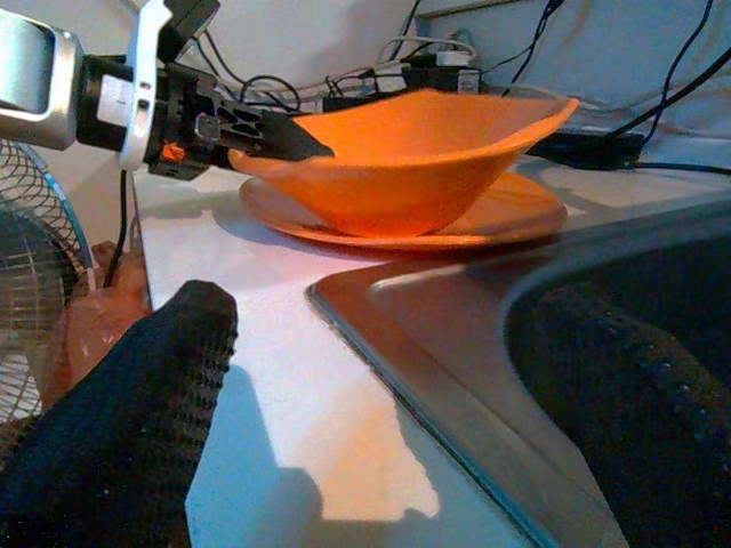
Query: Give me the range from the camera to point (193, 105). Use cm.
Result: Approximately 25 centimetres.
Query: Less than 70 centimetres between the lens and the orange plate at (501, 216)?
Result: Yes.
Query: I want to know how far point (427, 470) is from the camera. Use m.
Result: Approximately 0.12 metres.
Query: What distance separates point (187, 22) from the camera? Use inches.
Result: Approximately 10 inches.
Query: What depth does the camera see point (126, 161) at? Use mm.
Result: Approximately 253 millimetres.
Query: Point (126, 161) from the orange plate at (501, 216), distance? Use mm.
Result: Approximately 227 millimetres.
